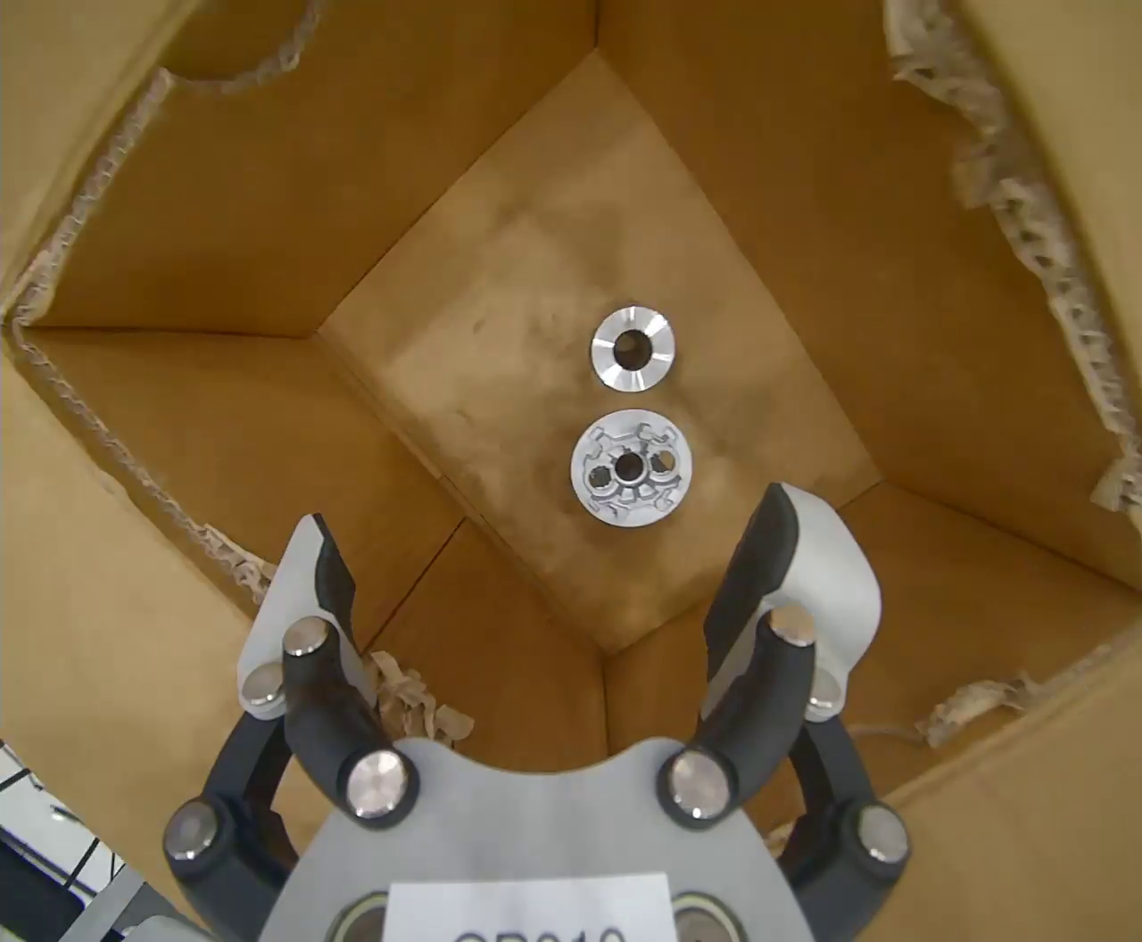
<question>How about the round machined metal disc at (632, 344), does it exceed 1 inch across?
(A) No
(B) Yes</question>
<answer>(B) Yes</answer>
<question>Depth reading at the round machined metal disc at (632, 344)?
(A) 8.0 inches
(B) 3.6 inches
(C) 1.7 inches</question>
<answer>(A) 8.0 inches</answer>
